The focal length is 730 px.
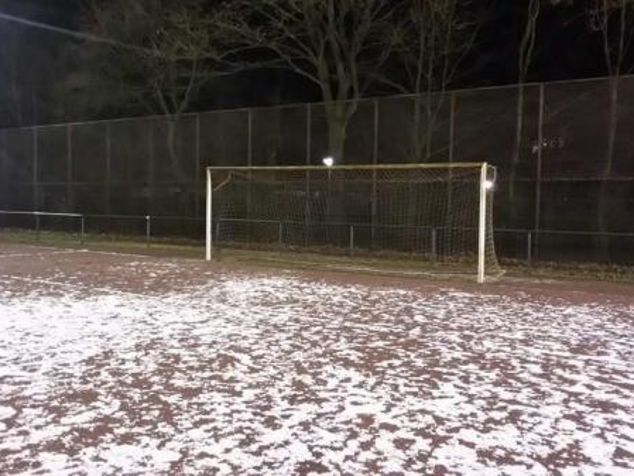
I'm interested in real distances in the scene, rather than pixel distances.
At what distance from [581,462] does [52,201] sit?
24226 mm

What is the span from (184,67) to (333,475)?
819 inches

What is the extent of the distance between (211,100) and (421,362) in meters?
20.5

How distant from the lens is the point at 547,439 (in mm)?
4988

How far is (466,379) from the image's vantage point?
6.58 m

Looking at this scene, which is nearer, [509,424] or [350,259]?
[509,424]

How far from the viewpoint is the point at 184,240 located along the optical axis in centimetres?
2128

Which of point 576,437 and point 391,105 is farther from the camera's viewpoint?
point 391,105

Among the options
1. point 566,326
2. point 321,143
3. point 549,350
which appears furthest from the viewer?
point 321,143

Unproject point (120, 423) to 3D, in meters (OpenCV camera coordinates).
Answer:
(-1.42, 1.34, 5.32)

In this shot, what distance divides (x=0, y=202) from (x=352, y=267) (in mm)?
17753

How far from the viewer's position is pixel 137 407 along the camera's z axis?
5695 mm

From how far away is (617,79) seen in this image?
15.1 m

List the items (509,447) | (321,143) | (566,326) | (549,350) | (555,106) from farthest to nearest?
(321,143) > (555,106) > (566,326) > (549,350) > (509,447)

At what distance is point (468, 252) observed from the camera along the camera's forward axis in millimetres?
16709

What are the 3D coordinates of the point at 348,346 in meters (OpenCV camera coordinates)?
(0.34, 1.17, 7.92)

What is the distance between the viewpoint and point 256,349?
25.5 feet

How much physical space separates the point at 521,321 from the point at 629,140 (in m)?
6.95

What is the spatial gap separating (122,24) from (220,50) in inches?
141

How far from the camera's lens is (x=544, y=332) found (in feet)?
28.8

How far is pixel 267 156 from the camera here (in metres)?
20.5

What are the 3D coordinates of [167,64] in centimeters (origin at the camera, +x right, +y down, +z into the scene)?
(-469, -544, 2300)

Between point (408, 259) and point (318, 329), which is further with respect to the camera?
point (408, 259)
